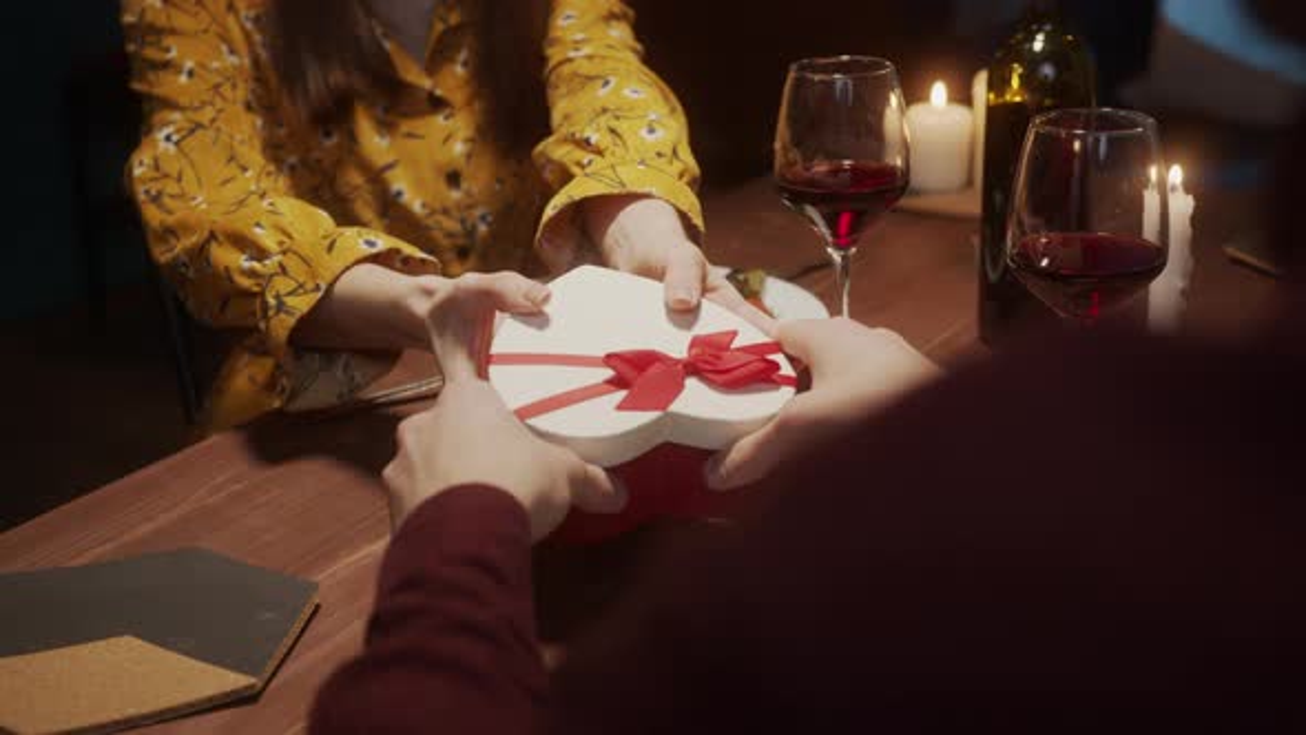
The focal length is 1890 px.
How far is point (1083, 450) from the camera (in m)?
0.749
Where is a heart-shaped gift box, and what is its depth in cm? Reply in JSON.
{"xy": [638, 390], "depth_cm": 127.6}
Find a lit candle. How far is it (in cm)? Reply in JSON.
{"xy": [1176, 262], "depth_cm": 150.6}
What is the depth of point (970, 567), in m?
0.751
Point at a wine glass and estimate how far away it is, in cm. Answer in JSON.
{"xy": [842, 149], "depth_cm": 146.5}
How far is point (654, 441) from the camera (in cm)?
126.1
